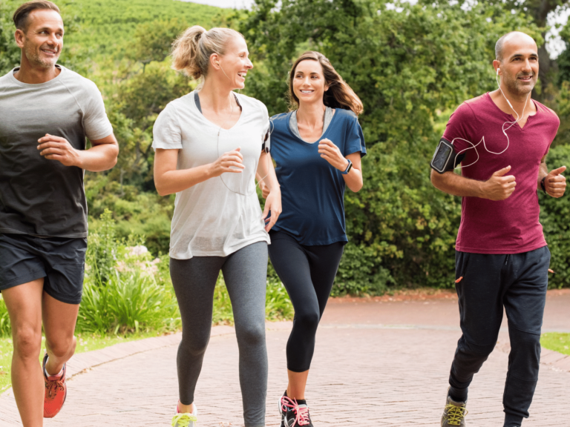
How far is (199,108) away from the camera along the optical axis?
11.6 feet

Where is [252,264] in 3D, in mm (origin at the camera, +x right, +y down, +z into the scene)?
(-160, 252, 3472)

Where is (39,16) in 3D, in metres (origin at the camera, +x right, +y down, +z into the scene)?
(-1.17, -0.94, 3.33)

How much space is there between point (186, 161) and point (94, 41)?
4788cm

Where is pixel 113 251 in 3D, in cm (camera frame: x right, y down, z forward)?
(-238, 53, 973)

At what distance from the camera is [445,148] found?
3.73m

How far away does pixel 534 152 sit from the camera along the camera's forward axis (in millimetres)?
3690

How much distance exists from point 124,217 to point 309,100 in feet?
82.4

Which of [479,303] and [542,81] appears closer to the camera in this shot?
[479,303]

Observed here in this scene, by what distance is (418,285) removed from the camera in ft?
60.6

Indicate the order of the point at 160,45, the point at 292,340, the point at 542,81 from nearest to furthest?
the point at 292,340 < the point at 542,81 < the point at 160,45

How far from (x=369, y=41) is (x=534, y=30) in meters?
5.57

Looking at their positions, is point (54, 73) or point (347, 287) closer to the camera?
point (54, 73)

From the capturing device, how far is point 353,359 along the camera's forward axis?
7352 millimetres

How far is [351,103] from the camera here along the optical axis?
4.49m

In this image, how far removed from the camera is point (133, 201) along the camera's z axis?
29803 mm

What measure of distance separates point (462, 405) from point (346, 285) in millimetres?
12946

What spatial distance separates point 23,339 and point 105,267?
21.0 ft

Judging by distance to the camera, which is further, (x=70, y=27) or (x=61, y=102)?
(x=70, y=27)

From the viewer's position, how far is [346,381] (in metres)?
5.98

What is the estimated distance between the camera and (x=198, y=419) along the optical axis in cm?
461

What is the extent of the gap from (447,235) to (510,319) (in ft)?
46.5

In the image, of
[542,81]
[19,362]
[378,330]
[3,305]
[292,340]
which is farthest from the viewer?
[542,81]
